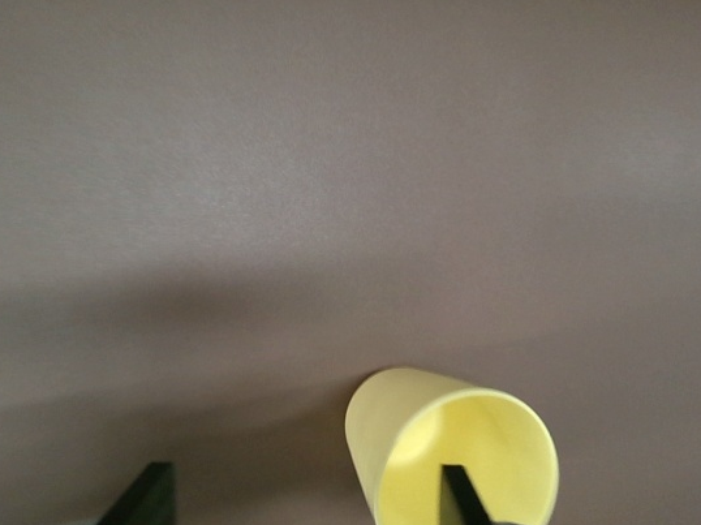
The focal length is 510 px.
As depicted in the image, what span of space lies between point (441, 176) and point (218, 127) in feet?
0.379

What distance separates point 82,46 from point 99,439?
179mm

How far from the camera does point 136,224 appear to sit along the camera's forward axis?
231 millimetres

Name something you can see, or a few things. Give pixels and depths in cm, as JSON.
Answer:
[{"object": "cup", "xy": [413, 470], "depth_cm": 26.4}]

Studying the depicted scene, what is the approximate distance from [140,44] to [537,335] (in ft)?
0.830

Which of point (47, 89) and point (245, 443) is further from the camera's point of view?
point (245, 443)

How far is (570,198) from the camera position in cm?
29.1

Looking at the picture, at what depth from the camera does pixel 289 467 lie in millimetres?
254

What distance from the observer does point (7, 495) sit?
220 mm

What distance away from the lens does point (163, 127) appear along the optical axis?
233 mm

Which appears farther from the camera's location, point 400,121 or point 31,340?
point 400,121

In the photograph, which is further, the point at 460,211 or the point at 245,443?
the point at 460,211

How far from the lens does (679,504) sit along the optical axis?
1.062ft

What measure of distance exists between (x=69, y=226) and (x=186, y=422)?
0.106 metres

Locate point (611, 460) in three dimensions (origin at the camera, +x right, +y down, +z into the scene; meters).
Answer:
(0.162, 0.123, 0.307)

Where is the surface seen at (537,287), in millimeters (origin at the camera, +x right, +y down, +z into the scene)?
(106, 14, 288)

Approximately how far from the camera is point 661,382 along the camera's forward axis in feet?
1.033

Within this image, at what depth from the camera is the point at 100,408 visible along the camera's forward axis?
23.0 centimetres
